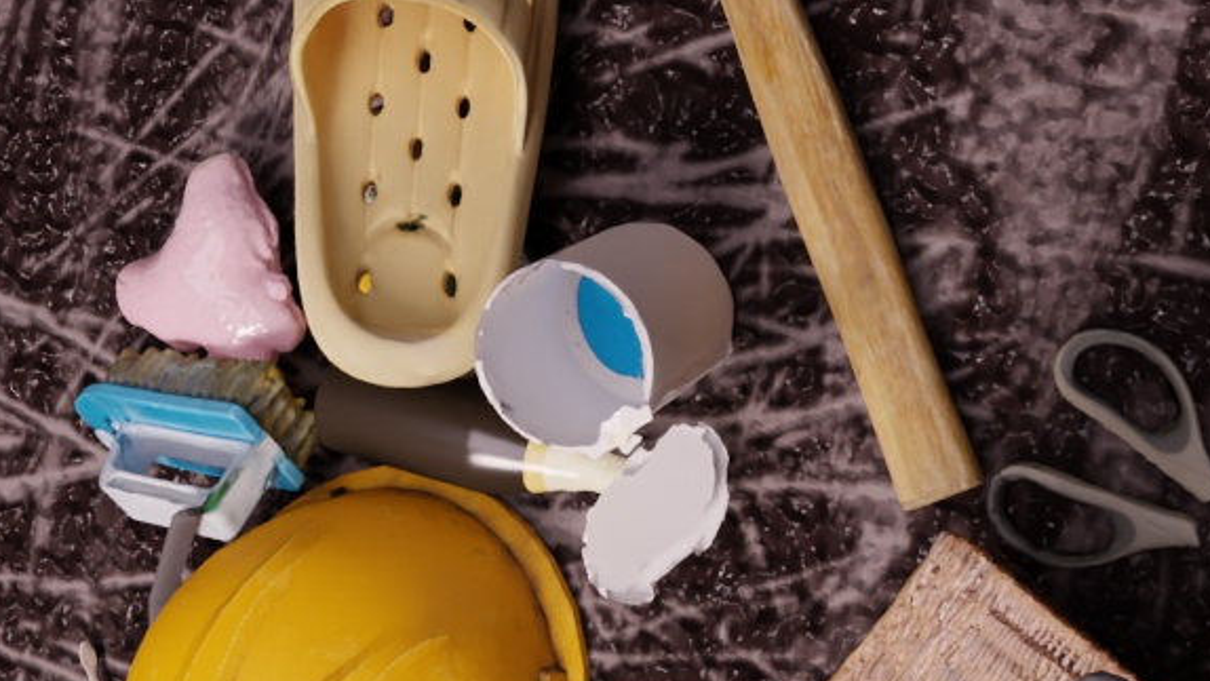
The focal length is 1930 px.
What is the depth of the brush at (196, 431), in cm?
87.6
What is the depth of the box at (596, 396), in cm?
74.4
